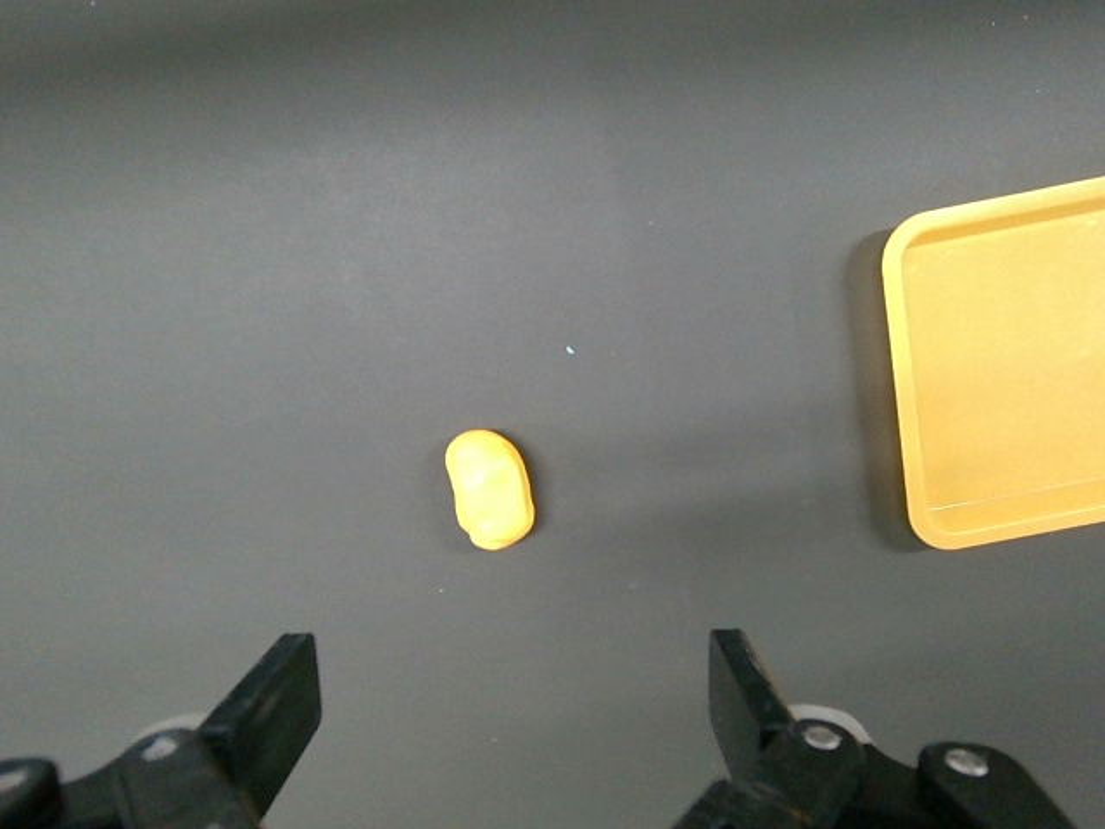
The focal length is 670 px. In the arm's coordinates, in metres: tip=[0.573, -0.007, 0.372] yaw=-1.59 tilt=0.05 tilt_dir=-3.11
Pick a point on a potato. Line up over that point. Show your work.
Potato: pixel (491, 489)
Where the gripper would land: (544, 437)
Error right in the picture ≈ -0.038 m
Error up in the picture ≈ -0.032 m
Picture right, in the arm's axes = (cos(yaw), sin(yaw)) = (cos(-1.59), sin(-1.59)) = (-0.019, -1.000)
Picture up, in the arm's axes = (-sin(yaw), cos(yaw)) = (1.000, -0.019)
Move = error right × picture right + error up × picture up = -0.038 × (-0.019, -1.000) + (-0.032) × (1.000, -0.019) = (-0.031, 0.039) m
New position = tip + move = (0.573, -0.007) + (-0.031, 0.039) = (0.542, 0.032) m
Distance to move = √((-0.031)² + 0.039²) = 0.050 m
Lined up before the move (within 0.02 m)? 0.050 ≥ 0.02, so no
